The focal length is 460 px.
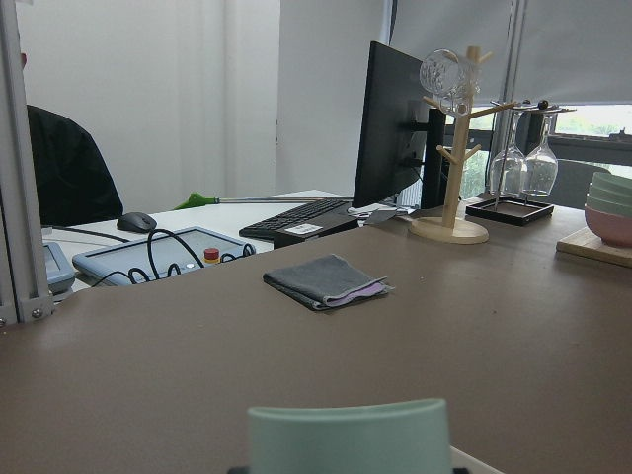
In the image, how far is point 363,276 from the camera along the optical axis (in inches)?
24.20

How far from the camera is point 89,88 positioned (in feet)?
7.536

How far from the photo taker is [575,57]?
221.1 cm

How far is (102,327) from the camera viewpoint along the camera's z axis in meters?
0.464

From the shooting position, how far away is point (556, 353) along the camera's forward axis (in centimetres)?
46.1

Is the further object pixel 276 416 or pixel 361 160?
pixel 361 160

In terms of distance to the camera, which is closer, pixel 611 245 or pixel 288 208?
pixel 611 245

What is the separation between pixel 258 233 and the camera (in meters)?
1.116

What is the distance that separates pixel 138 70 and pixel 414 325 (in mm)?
2424

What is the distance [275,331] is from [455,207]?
52.5 cm

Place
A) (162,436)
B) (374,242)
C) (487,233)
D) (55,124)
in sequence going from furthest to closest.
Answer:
(55,124)
(487,233)
(374,242)
(162,436)

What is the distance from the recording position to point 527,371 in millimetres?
426

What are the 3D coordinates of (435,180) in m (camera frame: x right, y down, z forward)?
(0.288, -0.144, 1.107)

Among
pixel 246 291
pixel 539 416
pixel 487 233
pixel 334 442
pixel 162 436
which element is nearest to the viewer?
pixel 334 442

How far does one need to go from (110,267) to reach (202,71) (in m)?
1.982

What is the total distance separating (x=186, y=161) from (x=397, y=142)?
1989 mm

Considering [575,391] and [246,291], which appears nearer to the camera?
[575,391]

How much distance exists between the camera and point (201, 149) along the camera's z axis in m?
2.667

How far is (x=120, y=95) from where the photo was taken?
7.917 ft

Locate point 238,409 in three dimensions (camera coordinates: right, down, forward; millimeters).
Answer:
(-60, 131, 354)

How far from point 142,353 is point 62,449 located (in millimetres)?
124

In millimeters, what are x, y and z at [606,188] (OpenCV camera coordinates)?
(494, -88, 779)

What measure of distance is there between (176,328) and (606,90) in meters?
2.385
